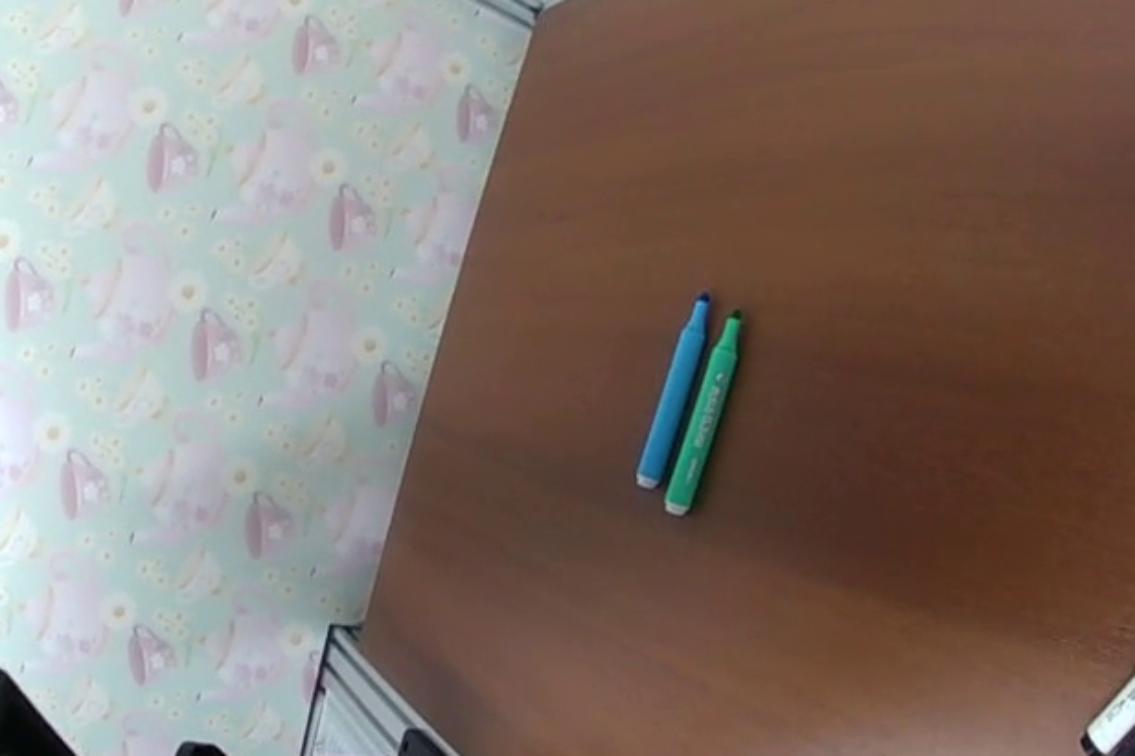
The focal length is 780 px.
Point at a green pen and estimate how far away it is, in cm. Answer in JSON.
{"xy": [725, 357], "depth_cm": 43.0}
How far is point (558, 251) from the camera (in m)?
0.616
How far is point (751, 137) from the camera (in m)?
0.459
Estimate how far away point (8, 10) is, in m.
0.521
